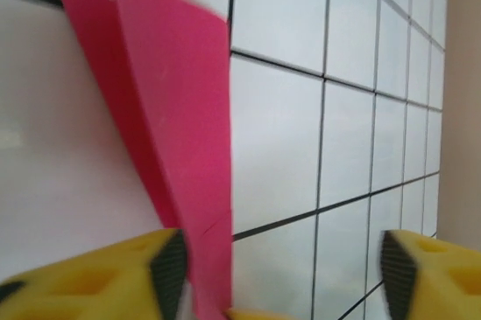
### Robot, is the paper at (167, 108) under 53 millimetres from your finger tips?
no

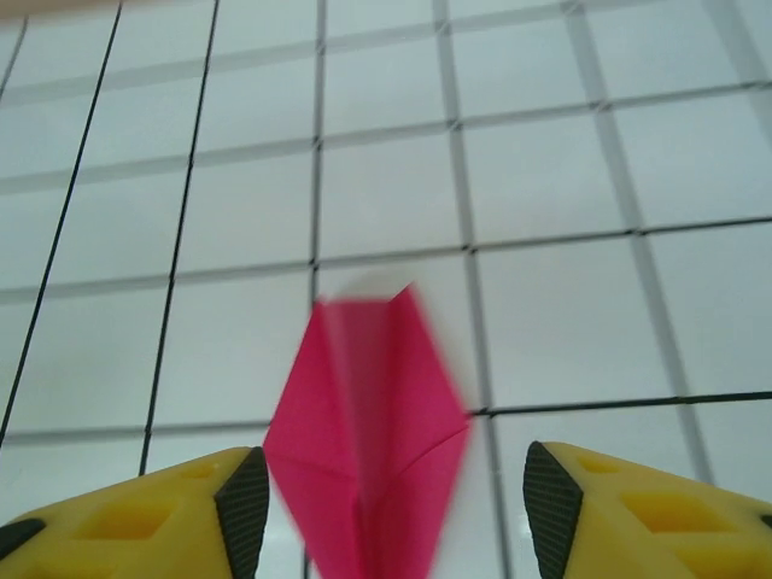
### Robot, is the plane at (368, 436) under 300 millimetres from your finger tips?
yes

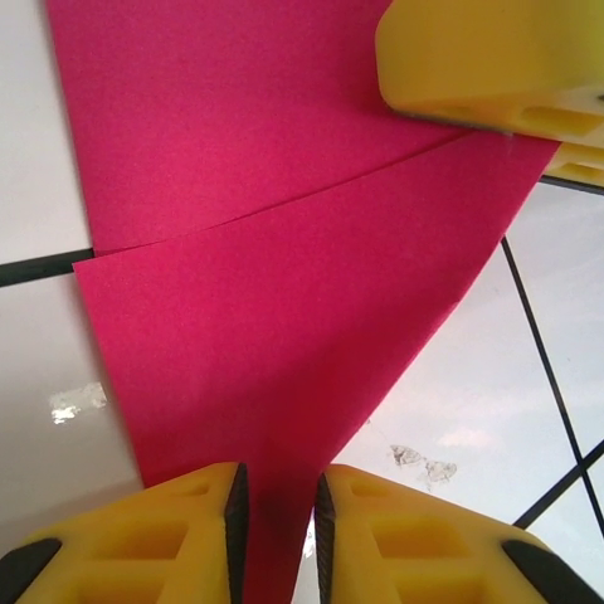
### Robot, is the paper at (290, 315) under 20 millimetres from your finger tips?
no

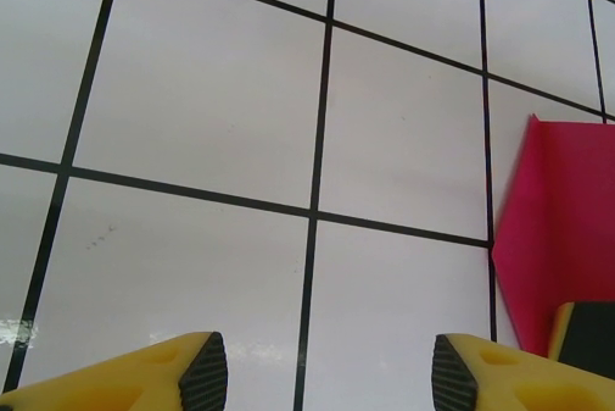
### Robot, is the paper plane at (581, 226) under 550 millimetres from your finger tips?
yes

